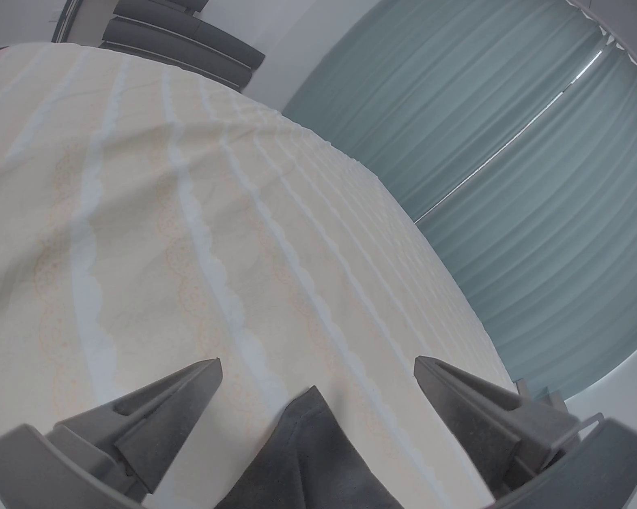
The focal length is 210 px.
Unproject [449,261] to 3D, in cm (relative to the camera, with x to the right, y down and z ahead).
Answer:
(82.7, 3.9, 120.3)

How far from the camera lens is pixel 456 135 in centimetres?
107.8

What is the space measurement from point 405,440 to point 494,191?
140.6cm

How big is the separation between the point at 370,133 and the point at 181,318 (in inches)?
65.83

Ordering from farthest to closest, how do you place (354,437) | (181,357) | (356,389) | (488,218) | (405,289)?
(488,218), (405,289), (356,389), (354,437), (181,357)

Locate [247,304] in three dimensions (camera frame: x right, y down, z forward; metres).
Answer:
(-0.047, 0.033, 0.132)

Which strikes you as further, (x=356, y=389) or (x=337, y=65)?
(x=337, y=65)

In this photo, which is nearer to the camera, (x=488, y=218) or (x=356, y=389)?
(x=356, y=389)

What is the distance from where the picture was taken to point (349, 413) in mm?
128

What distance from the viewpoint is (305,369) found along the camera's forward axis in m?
0.13

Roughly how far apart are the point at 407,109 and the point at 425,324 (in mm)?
1515

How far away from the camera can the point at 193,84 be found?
0.29 metres

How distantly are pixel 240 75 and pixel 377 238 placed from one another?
6.144 feet

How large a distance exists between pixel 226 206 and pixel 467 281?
141.7cm

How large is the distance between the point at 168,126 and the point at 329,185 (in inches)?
11.75

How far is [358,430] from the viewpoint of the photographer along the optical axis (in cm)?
12.3

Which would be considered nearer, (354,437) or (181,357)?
(181,357)

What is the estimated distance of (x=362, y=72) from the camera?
4.456ft

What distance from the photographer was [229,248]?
0.15 meters

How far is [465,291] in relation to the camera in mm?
1151

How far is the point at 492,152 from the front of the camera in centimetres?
97.1

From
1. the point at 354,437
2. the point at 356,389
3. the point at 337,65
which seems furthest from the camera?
the point at 337,65

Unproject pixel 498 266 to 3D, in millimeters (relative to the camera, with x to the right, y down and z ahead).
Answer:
(1080, 64, 1027)
